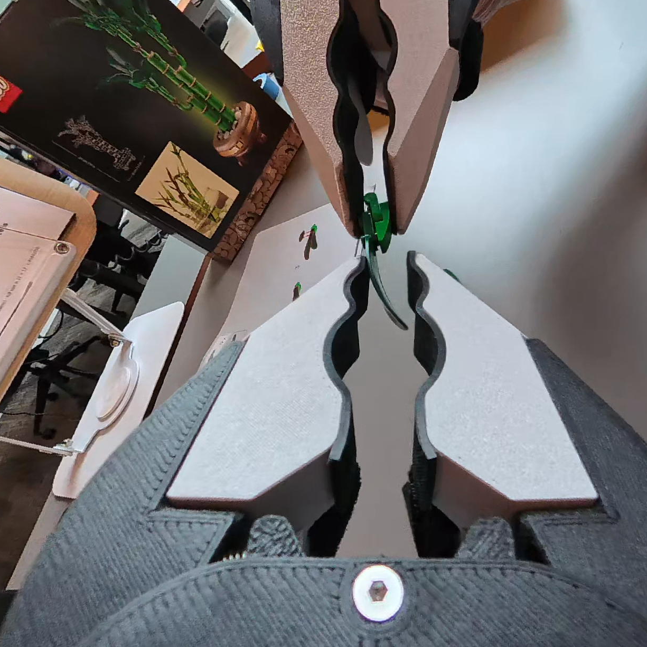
The z-distance from the camera to the dark green leaf located at (383, 294) is 15.8 cm.
Looking through the camera, the lego box located at (120, 87) is about 42.0 cm away.
The spot at (331, 110) is at a depth of 14.8 cm.
From the lens, the grey table located at (570, 229) is about 22.1 cm away.
Measured from the camera, the spot at (473, 131) is 31.5 cm away.
